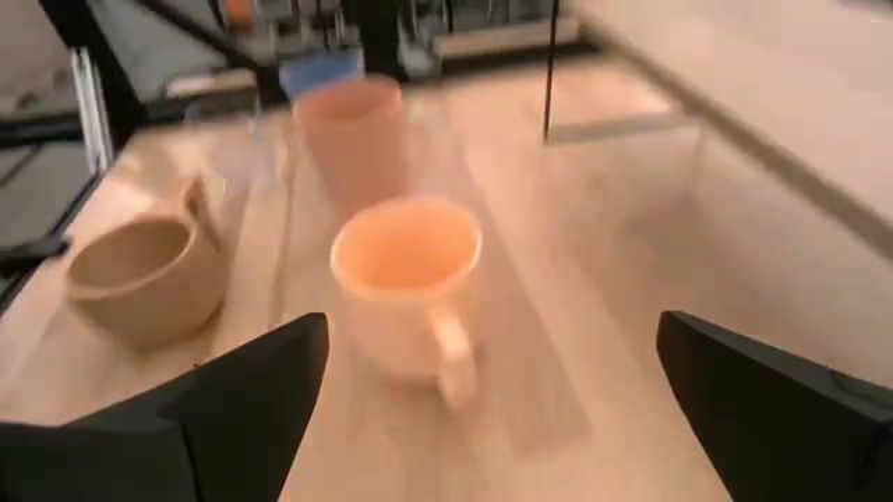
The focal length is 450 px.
**Could you tell me the width of the cup at (405,258)?**
Roughly 71 millimetres.

**what length is the cup at (405,258)**
Roughly 111 millimetres.

**Need depth of the cup at (405,258) from the camera.**
Roughly 300 millimetres.

